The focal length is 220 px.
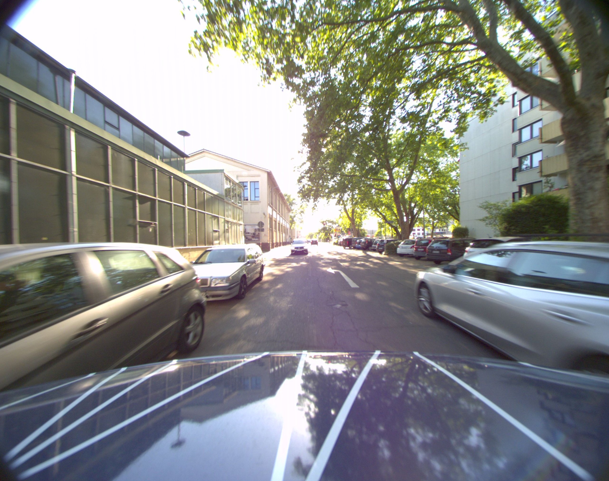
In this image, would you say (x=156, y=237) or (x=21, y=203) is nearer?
(x=21, y=203)

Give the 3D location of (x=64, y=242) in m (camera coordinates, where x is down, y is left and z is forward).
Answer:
(0.05, 5.68, 5.12)

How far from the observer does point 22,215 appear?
440 cm

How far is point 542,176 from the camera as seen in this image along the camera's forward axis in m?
19.3

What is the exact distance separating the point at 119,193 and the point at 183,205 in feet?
11.2

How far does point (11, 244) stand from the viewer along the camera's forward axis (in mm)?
4238

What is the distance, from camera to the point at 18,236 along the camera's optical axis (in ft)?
14.1

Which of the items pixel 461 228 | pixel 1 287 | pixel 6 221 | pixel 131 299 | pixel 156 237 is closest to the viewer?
pixel 1 287

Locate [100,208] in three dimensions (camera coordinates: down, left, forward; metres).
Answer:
(-0.90, 5.66, 6.02)

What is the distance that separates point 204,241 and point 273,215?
23615mm

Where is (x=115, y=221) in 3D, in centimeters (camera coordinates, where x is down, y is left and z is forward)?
(-56, 568, 651)

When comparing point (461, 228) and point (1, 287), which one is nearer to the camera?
point (1, 287)

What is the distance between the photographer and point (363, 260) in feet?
50.9

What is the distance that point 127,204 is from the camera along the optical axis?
6.93 m

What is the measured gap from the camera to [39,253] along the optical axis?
465cm

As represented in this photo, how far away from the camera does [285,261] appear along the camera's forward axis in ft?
55.5

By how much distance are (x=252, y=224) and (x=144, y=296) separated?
94.0ft

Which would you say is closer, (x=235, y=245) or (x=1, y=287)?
(x=1, y=287)

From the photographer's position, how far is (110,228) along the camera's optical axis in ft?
20.7

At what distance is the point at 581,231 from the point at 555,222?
29.8 ft

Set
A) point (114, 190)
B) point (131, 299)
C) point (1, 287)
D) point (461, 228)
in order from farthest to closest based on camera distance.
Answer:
point (461, 228) → point (114, 190) → point (131, 299) → point (1, 287)

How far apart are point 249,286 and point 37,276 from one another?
5239 mm

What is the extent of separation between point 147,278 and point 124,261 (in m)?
0.29
